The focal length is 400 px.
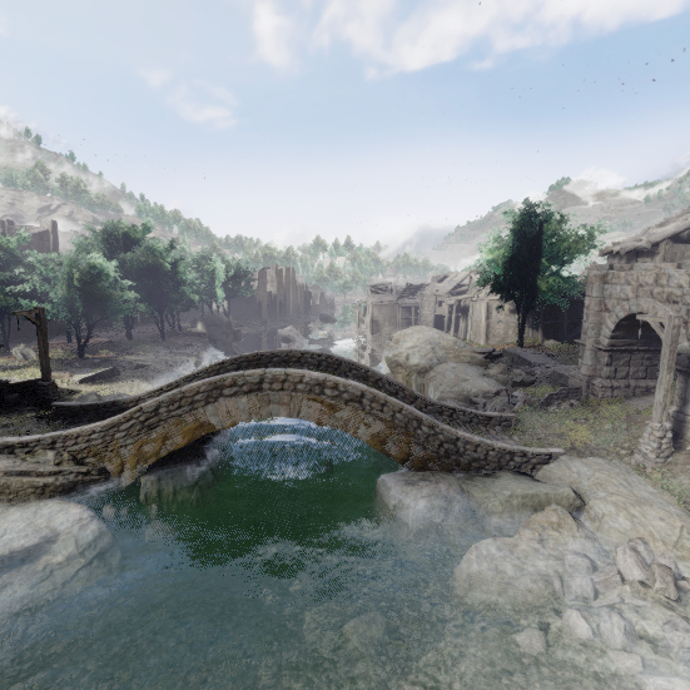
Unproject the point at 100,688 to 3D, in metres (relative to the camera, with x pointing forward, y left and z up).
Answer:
(8.22, 4.88, -6.86)

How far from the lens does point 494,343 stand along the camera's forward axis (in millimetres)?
43324

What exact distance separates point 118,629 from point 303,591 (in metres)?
4.34

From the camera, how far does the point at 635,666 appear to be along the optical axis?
7.67 meters

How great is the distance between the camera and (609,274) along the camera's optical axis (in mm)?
18128

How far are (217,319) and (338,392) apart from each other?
145ft

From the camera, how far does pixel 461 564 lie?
1043 centimetres

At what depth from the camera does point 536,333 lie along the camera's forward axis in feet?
141

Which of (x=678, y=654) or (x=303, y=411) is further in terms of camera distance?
(x=303, y=411)

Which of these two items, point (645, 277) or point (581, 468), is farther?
point (645, 277)

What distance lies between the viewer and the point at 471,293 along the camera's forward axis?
1929 inches

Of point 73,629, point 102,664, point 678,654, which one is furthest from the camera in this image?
point 73,629

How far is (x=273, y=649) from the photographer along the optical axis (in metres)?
9.03

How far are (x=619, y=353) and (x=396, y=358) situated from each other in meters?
15.3

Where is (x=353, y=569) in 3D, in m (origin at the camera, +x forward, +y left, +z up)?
(11.34, -0.25, -6.26)

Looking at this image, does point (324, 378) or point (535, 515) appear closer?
point (535, 515)

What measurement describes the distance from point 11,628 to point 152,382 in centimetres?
2034

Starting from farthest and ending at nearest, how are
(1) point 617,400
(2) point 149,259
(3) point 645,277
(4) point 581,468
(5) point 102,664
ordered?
1. (2) point 149,259
2. (1) point 617,400
3. (3) point 645,277
4. (4) point 581,468
5. (5) point 102,664

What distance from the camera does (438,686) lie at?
795 centimetres

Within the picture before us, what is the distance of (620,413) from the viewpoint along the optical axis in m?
16.5

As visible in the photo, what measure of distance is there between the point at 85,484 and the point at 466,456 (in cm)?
1288

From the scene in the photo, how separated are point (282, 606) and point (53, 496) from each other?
803 centimetres

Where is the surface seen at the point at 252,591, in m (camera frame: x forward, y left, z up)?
(10.70, 2.43, -6.48)
